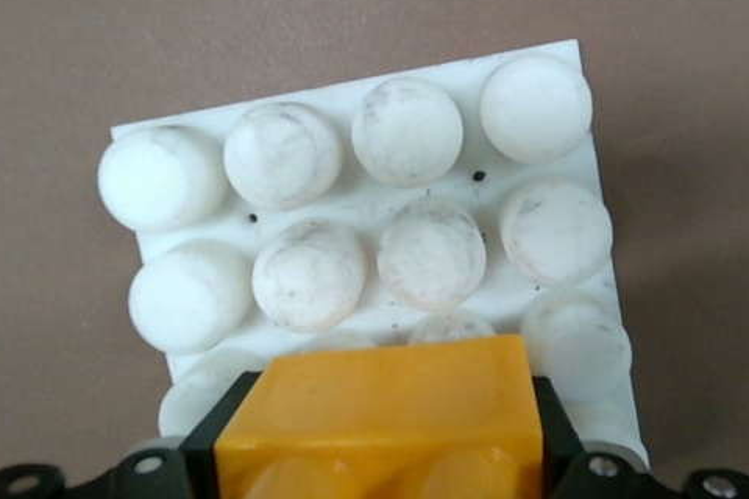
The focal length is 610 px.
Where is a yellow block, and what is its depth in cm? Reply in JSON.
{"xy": [414, 440], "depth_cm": 11.3}
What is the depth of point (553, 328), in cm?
15.3
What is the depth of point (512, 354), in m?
0.143
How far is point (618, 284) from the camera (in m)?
0.171
